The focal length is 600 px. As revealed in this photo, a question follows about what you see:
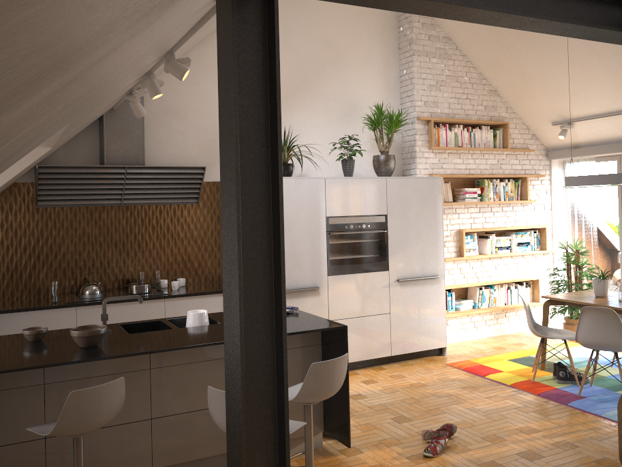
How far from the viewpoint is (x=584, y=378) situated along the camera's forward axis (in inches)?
206

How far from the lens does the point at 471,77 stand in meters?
7.55

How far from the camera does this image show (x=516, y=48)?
6879 mm

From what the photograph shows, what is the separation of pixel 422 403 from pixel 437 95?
12.5 feet

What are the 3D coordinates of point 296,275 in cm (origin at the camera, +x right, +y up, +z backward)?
(-14, -41, -596)

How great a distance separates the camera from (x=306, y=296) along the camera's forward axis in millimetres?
6015

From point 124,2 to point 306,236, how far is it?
4.94 metres

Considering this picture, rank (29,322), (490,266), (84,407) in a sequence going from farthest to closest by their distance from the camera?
(490,266) → (29,322) → (84,407)

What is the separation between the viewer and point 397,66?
738 centimetres

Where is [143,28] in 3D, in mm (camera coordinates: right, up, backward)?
(-471, 574, -1664)

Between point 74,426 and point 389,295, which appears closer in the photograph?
point 74,426

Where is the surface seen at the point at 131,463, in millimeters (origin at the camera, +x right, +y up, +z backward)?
(-1087, -1390, -3754)

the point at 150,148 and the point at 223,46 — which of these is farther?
the point at 150,148

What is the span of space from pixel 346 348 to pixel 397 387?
6.28ft

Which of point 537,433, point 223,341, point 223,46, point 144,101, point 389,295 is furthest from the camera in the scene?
point 389,295

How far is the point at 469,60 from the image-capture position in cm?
753

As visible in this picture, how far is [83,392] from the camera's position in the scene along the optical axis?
2925 millimetres

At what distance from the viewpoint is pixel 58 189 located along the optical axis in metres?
5.53

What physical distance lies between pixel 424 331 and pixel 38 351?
4.25m

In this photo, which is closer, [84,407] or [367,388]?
[84,407]

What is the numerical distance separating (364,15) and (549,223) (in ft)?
12.3

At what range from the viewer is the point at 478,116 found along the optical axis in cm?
762

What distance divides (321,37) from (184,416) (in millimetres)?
4643
